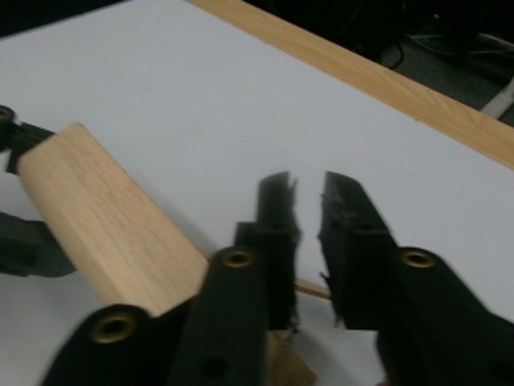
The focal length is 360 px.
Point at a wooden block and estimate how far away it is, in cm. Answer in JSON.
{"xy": [139, 263], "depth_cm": 9.1}
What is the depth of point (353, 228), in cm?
7.7
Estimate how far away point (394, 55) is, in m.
1.653
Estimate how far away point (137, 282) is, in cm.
8.3
